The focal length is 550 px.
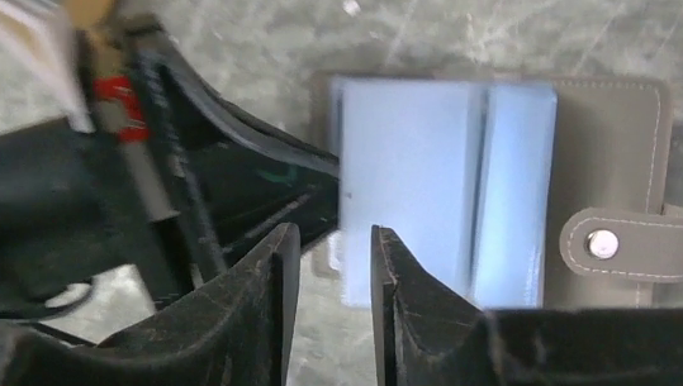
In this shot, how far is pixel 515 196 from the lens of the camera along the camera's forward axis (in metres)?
0.212

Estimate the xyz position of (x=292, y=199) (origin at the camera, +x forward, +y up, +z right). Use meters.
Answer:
(0.218, -0.002, -0.019)

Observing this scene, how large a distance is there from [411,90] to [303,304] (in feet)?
0.441

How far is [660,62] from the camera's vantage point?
8.09 inches

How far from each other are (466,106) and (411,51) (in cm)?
4.3

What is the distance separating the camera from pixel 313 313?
0.293 m

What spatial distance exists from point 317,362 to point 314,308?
0.031 metres

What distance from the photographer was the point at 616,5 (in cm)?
20.8

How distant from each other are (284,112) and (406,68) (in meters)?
0.067

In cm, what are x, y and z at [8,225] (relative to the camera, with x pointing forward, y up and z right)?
(16.7, -1.0, -10.0)

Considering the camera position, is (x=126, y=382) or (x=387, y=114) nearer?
(x=126, y=382)

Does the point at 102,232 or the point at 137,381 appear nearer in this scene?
the point at 137,381

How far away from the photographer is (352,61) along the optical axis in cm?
25.7

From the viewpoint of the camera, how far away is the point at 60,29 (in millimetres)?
140

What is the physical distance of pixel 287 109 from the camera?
276 millimetres

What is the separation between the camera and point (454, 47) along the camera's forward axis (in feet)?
0.776

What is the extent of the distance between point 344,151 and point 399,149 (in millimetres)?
23

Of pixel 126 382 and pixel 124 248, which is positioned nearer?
pixel 126 382

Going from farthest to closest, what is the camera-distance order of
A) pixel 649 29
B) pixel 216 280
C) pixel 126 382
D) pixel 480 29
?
pixel 480 29
pixel 649 29
pixel 216 280
pixel 126 382

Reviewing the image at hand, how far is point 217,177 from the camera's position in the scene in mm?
197

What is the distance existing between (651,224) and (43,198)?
186mm

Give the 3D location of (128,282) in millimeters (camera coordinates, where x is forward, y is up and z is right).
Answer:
(347, -56, -132)

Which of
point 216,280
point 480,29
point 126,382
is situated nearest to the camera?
point 126,382
